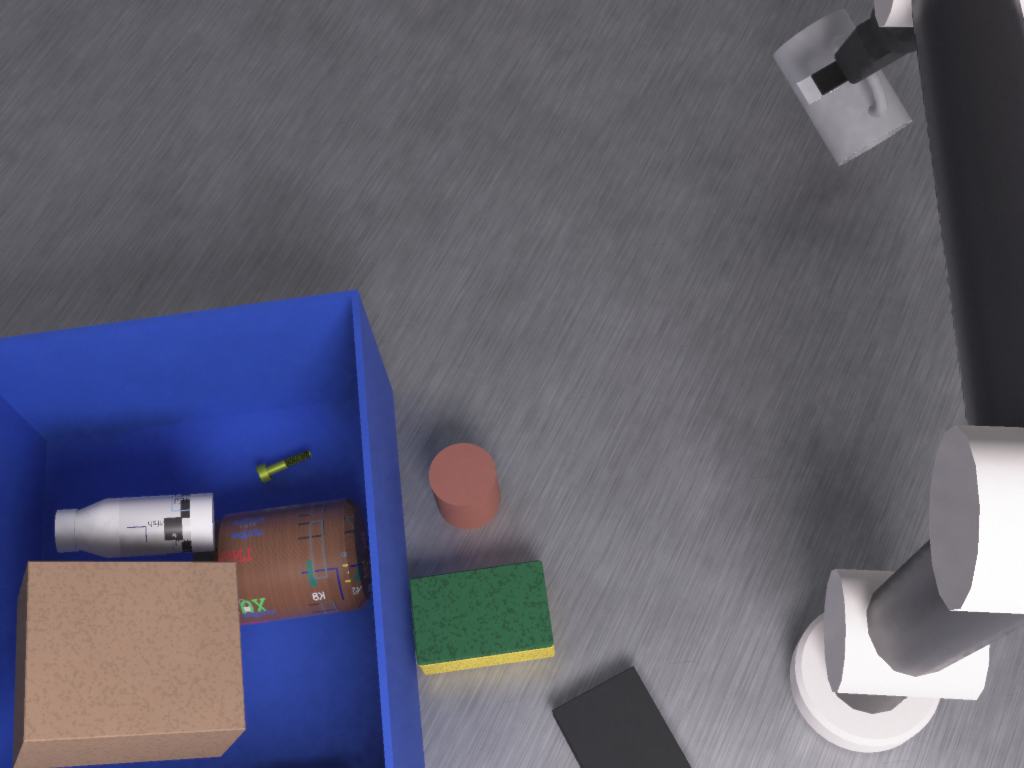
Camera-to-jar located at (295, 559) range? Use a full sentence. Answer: The range from the camera to the jar located at (295, 559) is 35.1 inches.
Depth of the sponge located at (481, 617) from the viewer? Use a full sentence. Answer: The sponge located at (481, 617) appears at a camera distance of 36.0 inches.
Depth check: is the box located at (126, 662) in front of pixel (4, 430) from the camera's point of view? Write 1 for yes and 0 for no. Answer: 1
